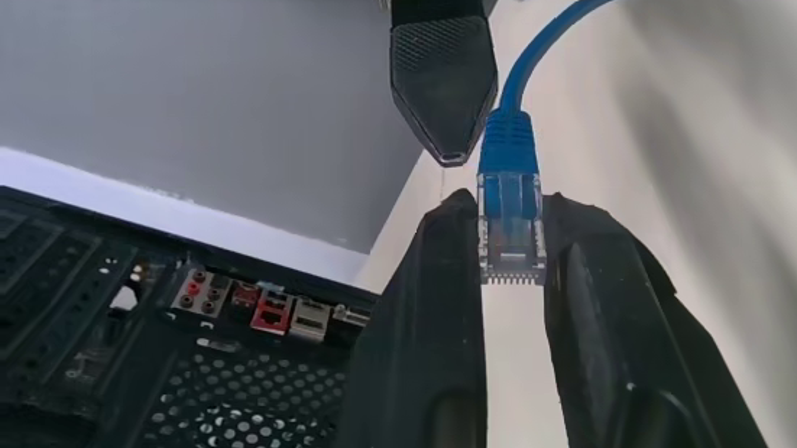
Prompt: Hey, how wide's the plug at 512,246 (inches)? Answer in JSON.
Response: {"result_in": 0.4}

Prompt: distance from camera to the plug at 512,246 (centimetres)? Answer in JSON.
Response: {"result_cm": 9.0}

